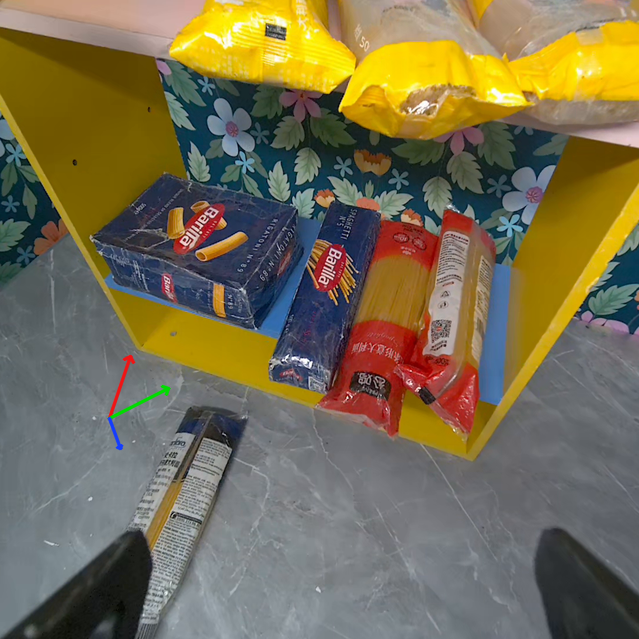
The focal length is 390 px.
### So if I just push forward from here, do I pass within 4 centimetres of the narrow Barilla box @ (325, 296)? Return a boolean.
False

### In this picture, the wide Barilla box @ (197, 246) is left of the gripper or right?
left

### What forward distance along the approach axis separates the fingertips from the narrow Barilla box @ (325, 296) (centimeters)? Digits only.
32.8

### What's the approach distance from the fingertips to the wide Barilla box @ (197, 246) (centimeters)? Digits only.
36.7

